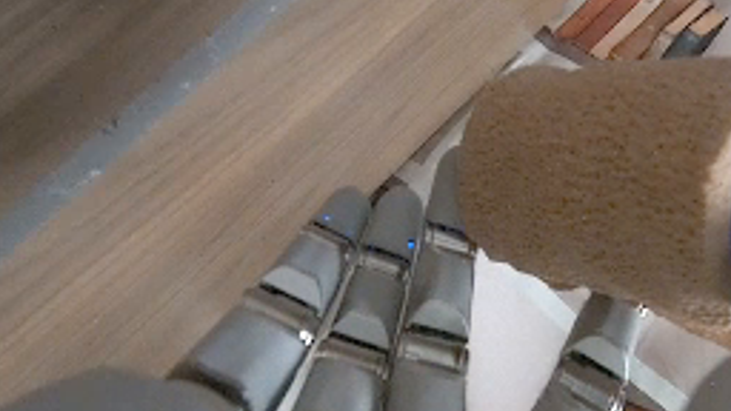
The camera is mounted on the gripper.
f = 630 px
Prompt: Could you work out the distance between the spot at 284,224 and the point near 652,186? [mm] Roughly is fine. Digits only.
Response: 344

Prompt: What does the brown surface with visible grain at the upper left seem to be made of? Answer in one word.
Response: Wood

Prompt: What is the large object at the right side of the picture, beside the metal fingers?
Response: A brown, rounded, porous-looking object

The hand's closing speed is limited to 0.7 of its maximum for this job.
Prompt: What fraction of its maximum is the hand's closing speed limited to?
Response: The closing speed is limited to 0.7 of its maximum.

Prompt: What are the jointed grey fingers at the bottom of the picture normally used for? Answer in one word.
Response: Gripping

Prompt: How far from the camera would you say the spot at 629,172 is? [mm] Roughly is fine. Digits only.
Response: 108

